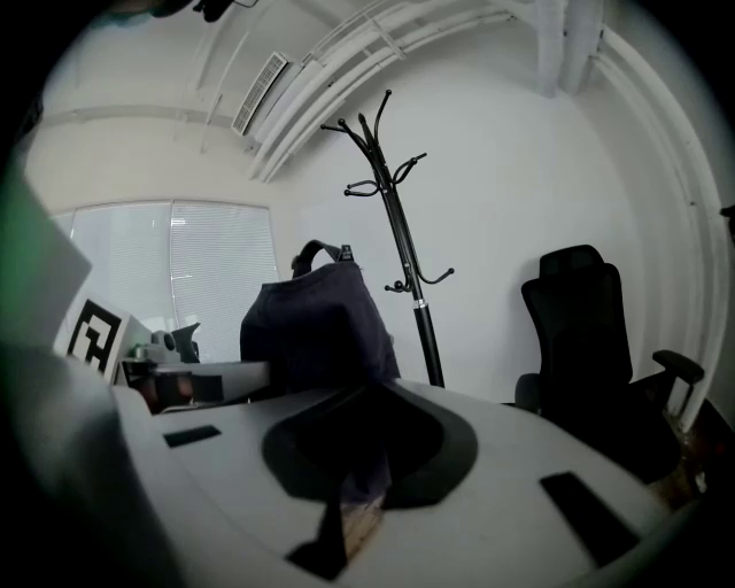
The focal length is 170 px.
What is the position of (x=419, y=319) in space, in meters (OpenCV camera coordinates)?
(0.149, 0.083, 0.507)

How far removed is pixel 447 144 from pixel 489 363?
4.706 feet

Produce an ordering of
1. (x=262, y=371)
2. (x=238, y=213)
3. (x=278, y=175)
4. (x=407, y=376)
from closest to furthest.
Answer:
1. (x=262, y=371)
2. (x=407, y=376)
3. (x=238, y=213)
4. (x=278, y=175)

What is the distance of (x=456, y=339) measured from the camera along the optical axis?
1.05m

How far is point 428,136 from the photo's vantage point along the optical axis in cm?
91.9

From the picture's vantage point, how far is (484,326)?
3.056 feet

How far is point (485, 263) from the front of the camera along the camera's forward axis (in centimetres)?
88.5

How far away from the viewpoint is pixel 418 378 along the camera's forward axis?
1269 millimetres

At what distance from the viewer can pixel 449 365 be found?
3.590 ft

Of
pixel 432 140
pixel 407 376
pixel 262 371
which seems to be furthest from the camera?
pixel 407 376

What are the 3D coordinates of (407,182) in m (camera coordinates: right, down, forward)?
(0.257, -0.771, 1.081)

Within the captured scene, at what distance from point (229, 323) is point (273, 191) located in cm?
163.6

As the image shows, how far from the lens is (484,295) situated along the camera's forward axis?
91.4cm

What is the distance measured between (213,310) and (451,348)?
6.730ft

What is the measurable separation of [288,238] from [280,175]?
37.41 inches

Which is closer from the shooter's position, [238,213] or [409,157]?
[409,157]

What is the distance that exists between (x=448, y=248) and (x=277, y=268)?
1.69 meters

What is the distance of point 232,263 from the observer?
147.6cm

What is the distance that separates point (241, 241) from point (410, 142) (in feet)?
5.97

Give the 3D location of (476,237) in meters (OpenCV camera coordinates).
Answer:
(0.614, -0.320, 0.893)

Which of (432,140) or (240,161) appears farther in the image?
(240,161)

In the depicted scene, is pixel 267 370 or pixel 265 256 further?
pixel 265 256

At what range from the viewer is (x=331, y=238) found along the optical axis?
1597 mm
